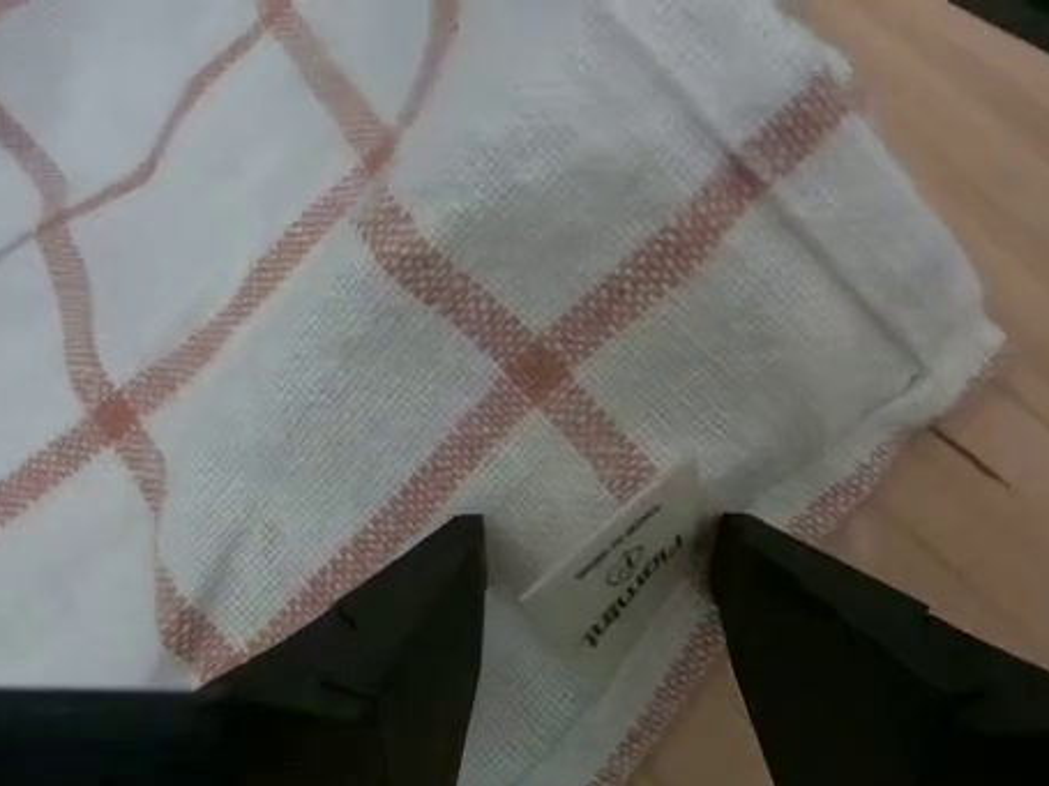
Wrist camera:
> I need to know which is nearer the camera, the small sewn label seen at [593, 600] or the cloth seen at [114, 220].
small sewn label
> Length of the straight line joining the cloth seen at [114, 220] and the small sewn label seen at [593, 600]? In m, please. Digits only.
0.123
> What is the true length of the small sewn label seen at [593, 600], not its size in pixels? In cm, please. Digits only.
2.9
